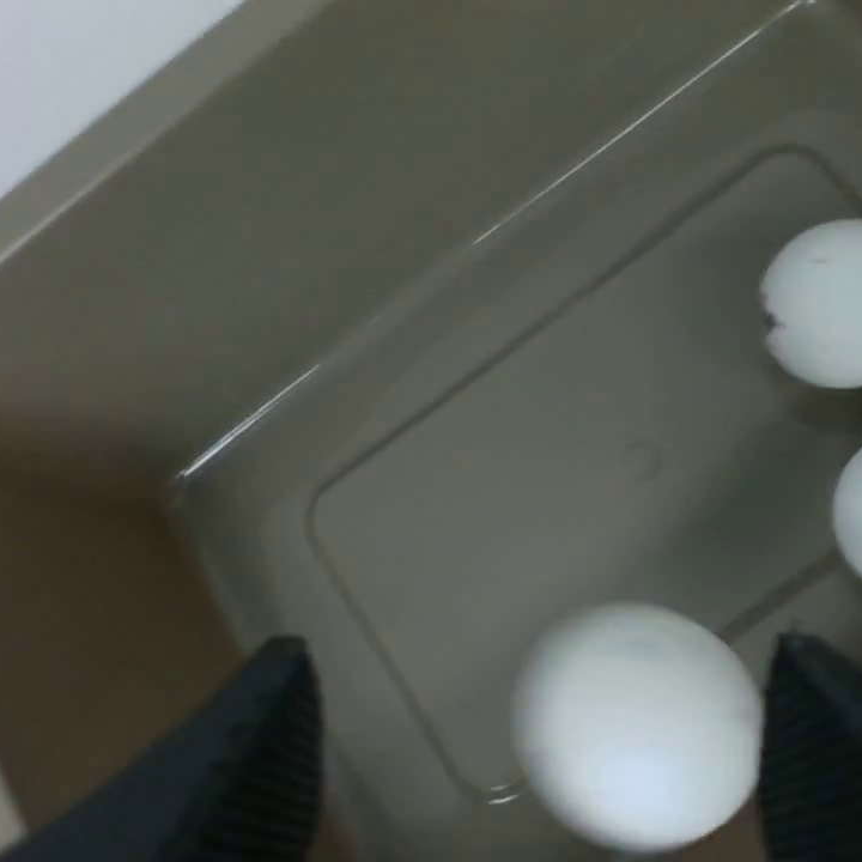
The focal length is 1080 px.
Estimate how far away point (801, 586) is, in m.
0.275
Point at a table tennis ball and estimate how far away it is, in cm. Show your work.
Pixel: (848, 285)
Opposite edges: (839, 220), (859, 386)
Size in the image = √((859 − 839)² + (386 − 220)²) = 167 px
Actual size ≈ 4.0 cm
Depth = focal length × actual size / size in the image = 1080 × 4.0 / 167 = 25.9 cm
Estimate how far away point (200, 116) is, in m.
0.230
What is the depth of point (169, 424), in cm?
30.3
